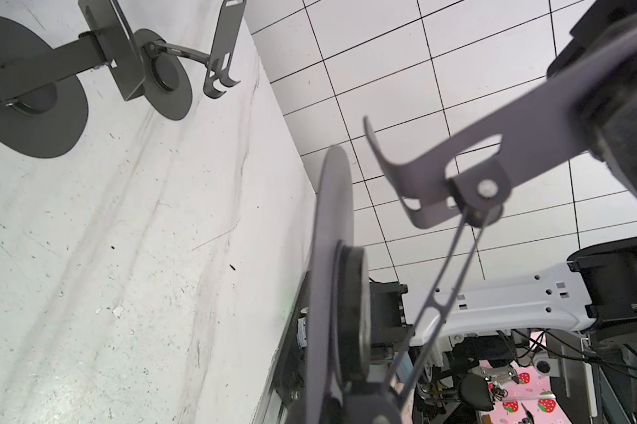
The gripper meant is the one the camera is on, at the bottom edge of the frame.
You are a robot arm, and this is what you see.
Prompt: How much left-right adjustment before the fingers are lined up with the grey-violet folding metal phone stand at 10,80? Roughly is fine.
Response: 17 centimetres to the left.

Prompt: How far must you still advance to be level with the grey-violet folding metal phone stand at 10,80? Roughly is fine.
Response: Looks like 16 centimetres.

